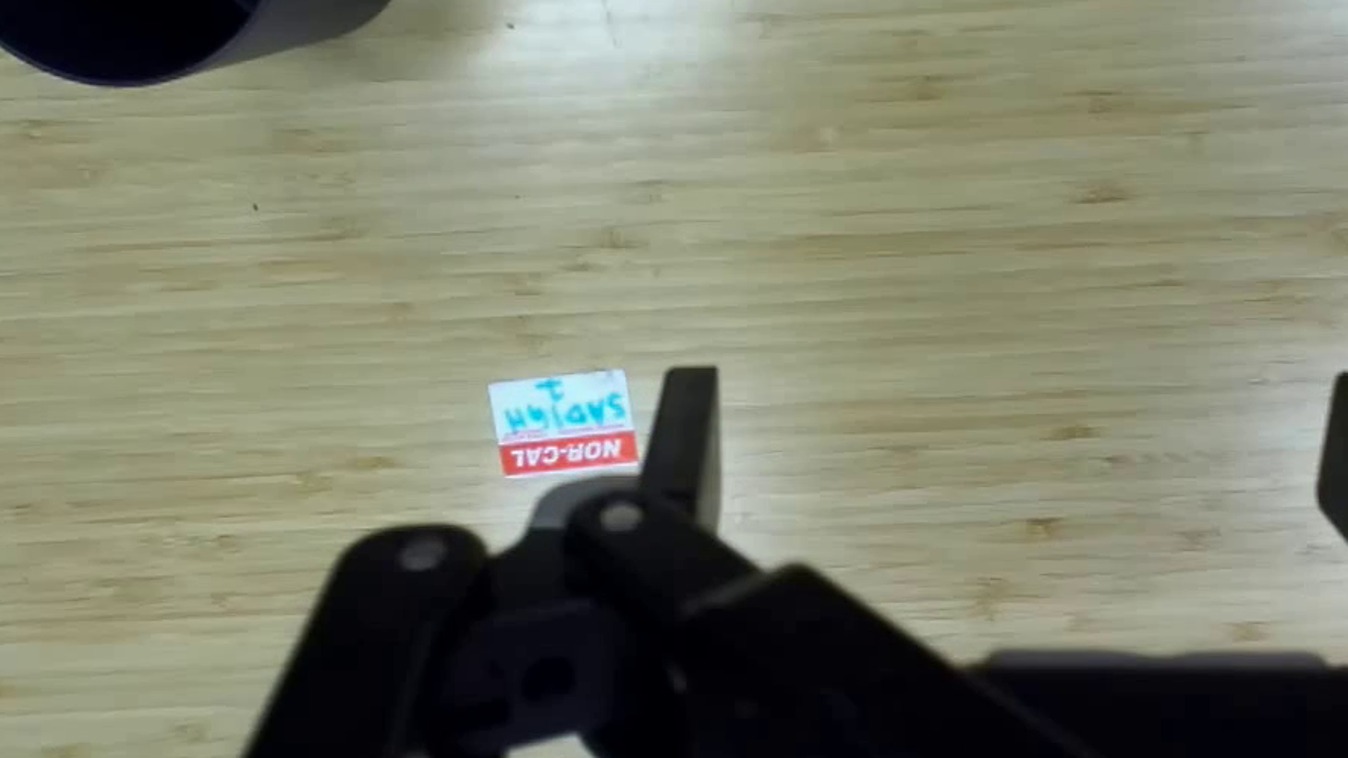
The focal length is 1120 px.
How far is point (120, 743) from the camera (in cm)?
43.9
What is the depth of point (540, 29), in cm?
38.1
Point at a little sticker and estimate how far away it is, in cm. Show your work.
Position in the image: (566, 429)
Opposite edges: (497, 431), (630, 416)
Apparent size = √((630 − 497)² + (431 − 416)²) = 134 px
Actual size ≈ 5.0 cm
Distance = focal length × actual size ÷ apparent size = 1120 × 5.0 ÷ 134 = 41.8 cm
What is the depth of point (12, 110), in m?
0.385
